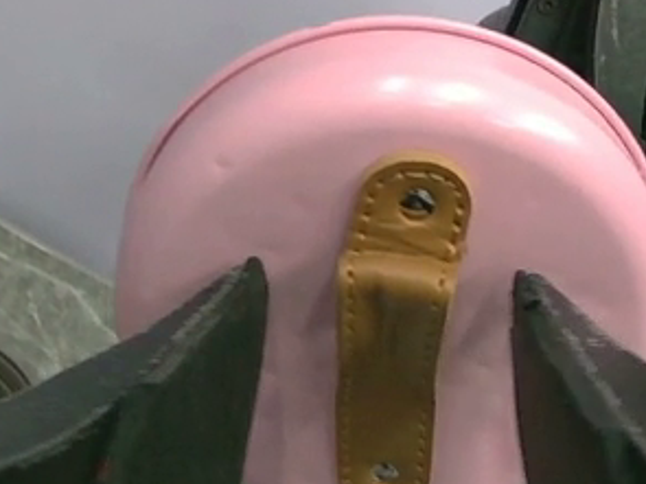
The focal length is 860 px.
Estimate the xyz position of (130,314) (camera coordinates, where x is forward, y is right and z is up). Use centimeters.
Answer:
(14.8, -3.2, -1.2)

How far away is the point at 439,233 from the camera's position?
0.438 ft

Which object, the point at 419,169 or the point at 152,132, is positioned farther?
the point at 152,132

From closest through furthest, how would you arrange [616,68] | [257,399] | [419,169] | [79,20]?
[419,169], [257,399], [616,68], [79,20]

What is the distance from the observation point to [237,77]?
0.143m

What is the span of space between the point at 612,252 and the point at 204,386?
7.2 cm

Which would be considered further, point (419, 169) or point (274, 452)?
point (274, 452)

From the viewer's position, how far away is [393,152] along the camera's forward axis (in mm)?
131

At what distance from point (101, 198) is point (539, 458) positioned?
0.804 meters

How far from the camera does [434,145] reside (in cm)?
13.0

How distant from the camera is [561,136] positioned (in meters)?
0.132

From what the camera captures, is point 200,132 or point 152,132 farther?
point 152,132

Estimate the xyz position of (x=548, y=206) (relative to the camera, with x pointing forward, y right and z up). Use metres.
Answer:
(0.135, 0.036, 0.006)

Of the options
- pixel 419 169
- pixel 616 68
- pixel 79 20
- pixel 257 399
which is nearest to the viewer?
pixel 419 169

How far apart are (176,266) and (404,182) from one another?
39 millimetres

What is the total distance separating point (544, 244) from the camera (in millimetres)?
139

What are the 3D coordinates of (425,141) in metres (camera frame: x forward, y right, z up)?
(0.130, 0.016, 0.015)

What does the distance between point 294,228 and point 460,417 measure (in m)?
0.050

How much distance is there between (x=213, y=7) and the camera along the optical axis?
767 millimetres

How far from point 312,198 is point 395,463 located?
0.055 m

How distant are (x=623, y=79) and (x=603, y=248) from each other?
0.283 feet

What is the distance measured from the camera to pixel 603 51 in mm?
210

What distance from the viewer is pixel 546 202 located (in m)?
0.135
